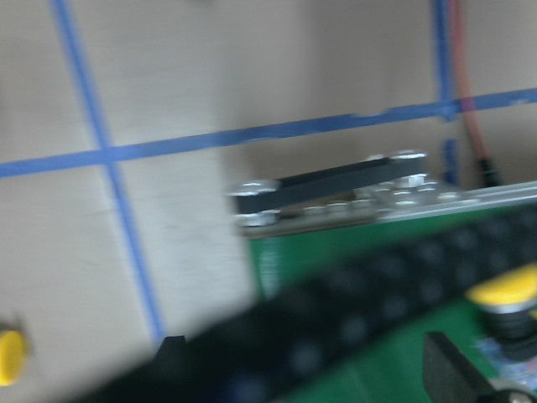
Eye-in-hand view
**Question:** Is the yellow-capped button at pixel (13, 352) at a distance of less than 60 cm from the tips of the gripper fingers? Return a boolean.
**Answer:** True

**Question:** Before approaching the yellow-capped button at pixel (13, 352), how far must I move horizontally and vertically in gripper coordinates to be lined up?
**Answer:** Left by 20.9 cm, then down by 7.1 cm

